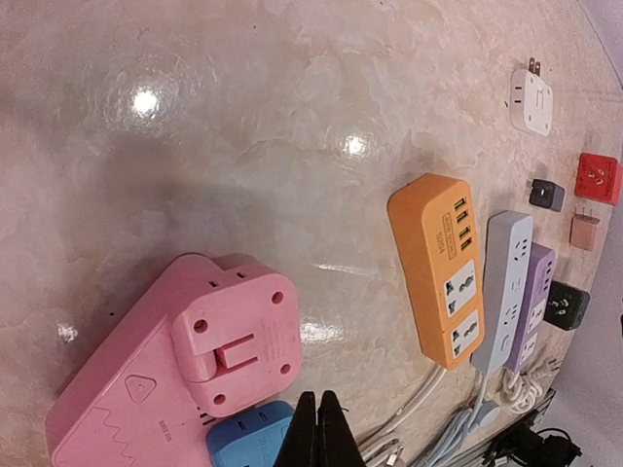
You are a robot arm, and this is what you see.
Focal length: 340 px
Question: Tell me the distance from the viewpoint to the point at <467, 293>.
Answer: Roughly 23.6 cm from the viewpoint.

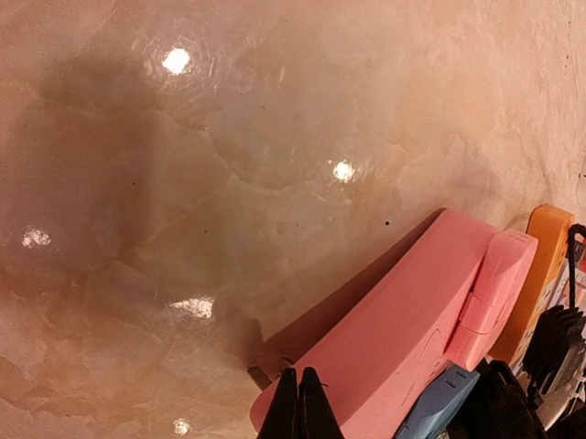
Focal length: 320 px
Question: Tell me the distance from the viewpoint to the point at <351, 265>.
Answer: Roughly 13.2 cm from the viewpoint.

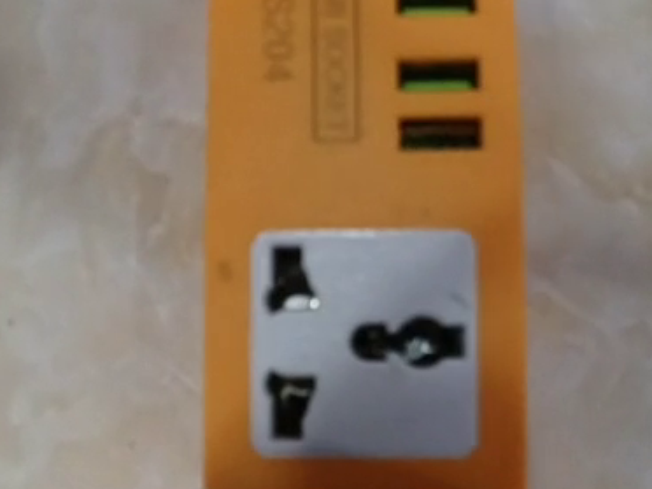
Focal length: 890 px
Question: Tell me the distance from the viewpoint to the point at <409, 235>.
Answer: Roughly 13.2 cm from the viewpoint.

